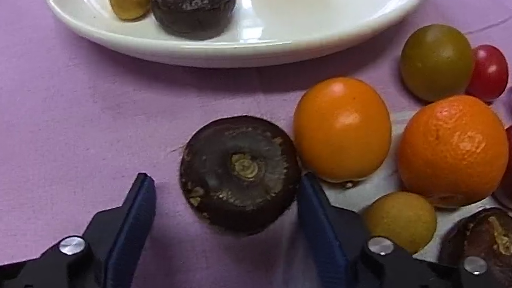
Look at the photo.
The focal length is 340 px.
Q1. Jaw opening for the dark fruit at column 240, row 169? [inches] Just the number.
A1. 1.6

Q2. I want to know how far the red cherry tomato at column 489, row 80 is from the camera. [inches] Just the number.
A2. 5.1

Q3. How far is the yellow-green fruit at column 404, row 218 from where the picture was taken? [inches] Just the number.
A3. 3.6

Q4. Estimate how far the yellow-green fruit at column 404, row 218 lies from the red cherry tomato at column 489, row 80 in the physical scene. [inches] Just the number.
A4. 3.8

